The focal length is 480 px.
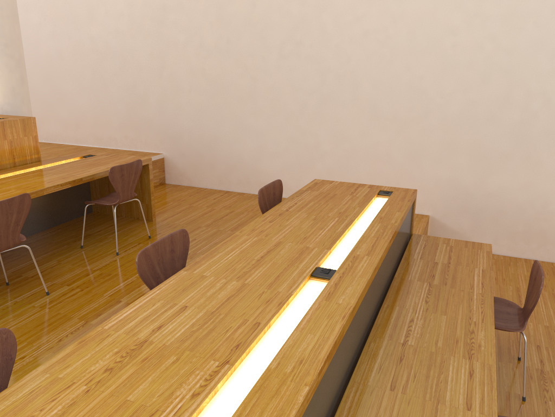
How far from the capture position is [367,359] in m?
1.98

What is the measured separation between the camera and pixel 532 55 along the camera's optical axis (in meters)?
4.12

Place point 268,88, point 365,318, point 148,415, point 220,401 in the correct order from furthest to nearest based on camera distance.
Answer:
point 268,88 → point 365,318 → point 220,401 → point 148,415

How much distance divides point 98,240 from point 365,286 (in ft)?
9.24

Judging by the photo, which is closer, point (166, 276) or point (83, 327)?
point (166, 276)

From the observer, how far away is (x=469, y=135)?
4477 mm

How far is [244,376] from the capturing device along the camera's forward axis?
4.59 ft

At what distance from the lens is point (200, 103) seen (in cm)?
548

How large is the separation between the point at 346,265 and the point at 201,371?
0.92 m

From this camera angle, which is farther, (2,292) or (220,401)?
(2,292)

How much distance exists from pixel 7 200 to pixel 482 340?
8.52ft

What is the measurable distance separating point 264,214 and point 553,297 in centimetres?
257

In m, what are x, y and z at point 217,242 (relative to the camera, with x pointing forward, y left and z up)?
(4.04, 0.51, -0.28)

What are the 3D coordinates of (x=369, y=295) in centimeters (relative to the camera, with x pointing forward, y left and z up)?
(213, -41, -38)

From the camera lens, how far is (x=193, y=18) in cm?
523

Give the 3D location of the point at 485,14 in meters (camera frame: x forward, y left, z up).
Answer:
(4.17, -1.80, 1.68)

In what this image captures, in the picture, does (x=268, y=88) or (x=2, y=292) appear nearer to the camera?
(x=2, y=292)

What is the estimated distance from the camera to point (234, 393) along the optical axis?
133 centimetres

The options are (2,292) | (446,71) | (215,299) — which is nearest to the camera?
(215,299)

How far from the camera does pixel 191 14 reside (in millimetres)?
5225

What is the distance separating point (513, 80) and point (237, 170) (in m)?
2.94

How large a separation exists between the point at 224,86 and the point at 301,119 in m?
0.96

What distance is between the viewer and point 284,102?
5090mm
